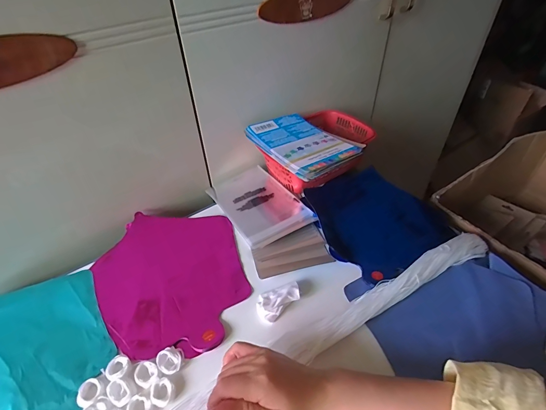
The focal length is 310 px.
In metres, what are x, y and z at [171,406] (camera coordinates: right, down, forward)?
(-0.109, 0.216, 0.333)

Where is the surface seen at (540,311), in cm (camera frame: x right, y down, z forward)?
(35.6, 14.2, 41.4)

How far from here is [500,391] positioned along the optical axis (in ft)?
0.857

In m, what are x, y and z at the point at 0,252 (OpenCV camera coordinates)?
(-0.469, 0.081, 0.534)

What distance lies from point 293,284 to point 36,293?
1.214 feet

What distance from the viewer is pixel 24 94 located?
580 millimetres

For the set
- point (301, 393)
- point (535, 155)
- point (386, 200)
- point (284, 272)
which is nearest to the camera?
point (301, 393)

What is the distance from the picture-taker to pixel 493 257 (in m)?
0.475

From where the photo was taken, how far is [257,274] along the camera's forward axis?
45.4 cm

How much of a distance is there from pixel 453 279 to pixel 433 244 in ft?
0.270

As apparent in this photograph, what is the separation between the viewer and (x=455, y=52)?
87.0cm

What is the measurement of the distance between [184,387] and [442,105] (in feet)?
3.641

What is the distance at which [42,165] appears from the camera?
2.017ft

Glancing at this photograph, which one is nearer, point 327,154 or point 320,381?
point 320,381

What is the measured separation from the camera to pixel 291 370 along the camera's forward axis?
0.982 ft

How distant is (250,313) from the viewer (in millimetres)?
412

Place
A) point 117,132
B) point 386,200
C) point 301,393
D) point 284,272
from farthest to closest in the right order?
point 117,132 > point 386,200 > point 284,272 > point 301,393

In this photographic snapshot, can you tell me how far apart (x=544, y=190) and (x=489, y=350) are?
73.6cm

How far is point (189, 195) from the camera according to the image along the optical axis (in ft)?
2.361

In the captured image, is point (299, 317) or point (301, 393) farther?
point (299, 317)

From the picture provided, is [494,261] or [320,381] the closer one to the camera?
[320,381]

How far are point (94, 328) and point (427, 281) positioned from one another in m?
0.448

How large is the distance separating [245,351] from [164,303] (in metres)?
0.151
